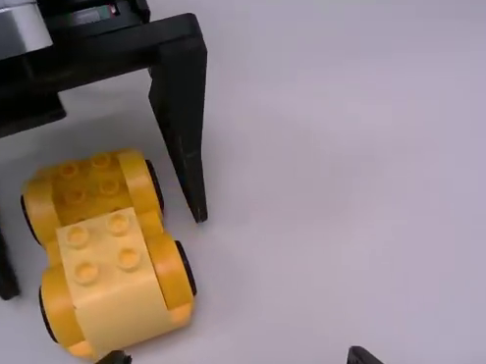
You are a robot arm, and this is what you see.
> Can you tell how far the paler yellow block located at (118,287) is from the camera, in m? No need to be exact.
0.15 metres
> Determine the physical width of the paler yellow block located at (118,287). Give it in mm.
51 millimetres
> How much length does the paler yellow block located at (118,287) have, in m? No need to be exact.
0.09 metres
